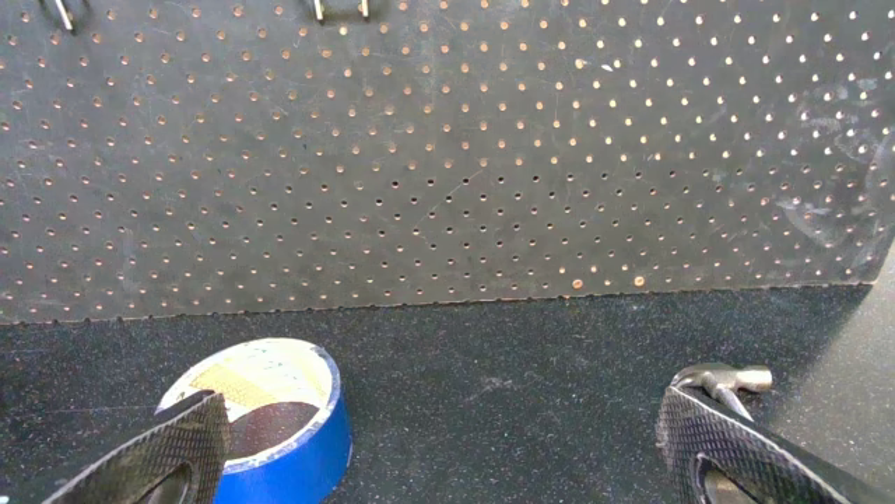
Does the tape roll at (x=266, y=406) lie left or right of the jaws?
Left
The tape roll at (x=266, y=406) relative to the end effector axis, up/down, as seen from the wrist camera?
Down 5.9 inches
